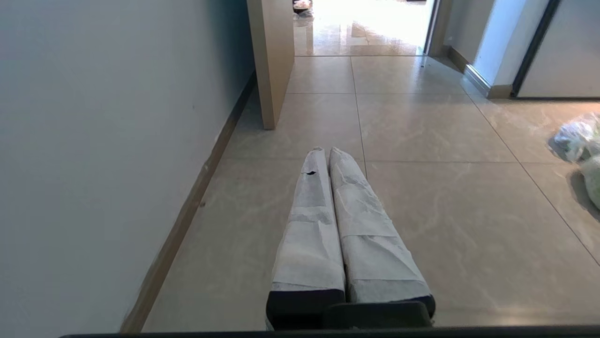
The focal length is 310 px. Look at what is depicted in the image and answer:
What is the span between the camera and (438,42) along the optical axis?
206.8cm

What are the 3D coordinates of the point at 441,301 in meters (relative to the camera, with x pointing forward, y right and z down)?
(0.774, 0.358, 0.324)

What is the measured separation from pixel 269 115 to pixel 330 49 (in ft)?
3.93

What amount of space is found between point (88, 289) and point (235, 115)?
1.02 metres

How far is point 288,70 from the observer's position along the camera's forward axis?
187.3 cm

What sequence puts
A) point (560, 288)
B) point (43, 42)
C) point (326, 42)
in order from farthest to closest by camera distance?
point (326, 42) > point (560, 288) > point (43, 42)

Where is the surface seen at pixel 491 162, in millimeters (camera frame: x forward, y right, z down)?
(1203, 755, -45)

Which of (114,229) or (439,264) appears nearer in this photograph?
(114,229)

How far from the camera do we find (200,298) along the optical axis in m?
0.80

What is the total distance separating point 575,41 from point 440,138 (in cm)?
78.0

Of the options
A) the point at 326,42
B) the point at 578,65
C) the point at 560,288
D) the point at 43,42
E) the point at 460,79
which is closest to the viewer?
the point at 43,42

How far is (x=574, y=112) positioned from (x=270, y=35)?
149.7 centimetres

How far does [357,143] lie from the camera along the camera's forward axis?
1.33 m

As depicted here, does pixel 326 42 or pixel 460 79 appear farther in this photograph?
pixel 326 42

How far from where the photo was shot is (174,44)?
0.89 meters

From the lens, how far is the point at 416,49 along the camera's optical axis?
7.354ft

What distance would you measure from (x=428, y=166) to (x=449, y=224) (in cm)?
29.3

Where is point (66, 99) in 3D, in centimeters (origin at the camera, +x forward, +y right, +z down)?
(52.1, -40.1, -12.7)

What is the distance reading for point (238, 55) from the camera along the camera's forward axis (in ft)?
5.04

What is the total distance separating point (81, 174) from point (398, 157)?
1.05 m

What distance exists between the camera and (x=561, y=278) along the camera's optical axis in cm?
81.5

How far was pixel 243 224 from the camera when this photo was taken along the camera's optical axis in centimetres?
99.6

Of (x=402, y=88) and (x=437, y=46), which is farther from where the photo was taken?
(x=437, y=46)
